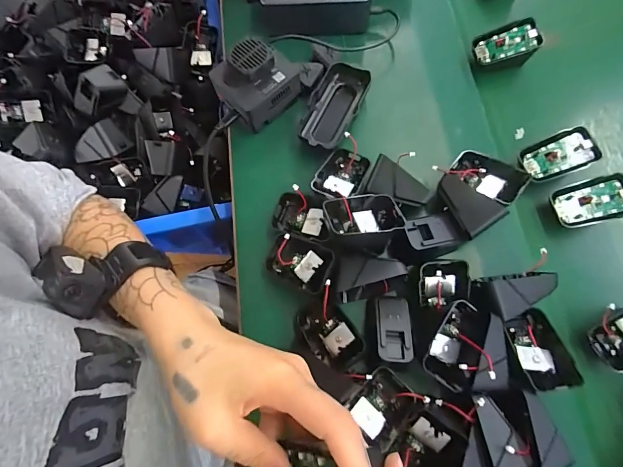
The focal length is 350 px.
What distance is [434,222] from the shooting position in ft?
1.135

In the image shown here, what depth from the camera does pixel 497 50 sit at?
1.385ft

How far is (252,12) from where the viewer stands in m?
0.482

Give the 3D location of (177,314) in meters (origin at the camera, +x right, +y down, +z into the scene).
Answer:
(-0.091, 0.055, 0.239)

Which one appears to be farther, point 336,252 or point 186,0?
point 186,0

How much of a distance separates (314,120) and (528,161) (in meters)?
0.235

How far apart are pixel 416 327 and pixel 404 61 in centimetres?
32.9

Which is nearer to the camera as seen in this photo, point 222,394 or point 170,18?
point 222,394

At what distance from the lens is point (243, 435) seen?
0.199 m

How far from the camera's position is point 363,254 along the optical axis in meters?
0.331

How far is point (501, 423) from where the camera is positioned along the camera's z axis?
28.5cm

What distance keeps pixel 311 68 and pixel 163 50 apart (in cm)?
17.5

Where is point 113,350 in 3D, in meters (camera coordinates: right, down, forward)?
(-0.140, 0.082, 0.249)

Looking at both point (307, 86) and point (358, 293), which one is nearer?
point (358, 293)

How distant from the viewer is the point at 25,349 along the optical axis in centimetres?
18.5

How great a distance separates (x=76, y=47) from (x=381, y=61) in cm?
40.2

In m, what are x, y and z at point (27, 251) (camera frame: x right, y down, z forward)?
(-0.197, 0.012, 0.244)

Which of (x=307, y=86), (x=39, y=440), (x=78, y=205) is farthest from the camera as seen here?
(x=307, y=86)

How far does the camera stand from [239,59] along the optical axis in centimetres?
37.6

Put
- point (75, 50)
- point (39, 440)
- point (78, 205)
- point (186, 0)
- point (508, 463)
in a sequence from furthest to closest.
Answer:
point (186, 0) > point (75, 50) > point (78, 205) > point (508, 463) > point (39, 440)

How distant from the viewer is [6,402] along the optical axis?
16.8cm

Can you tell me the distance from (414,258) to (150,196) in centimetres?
32.6
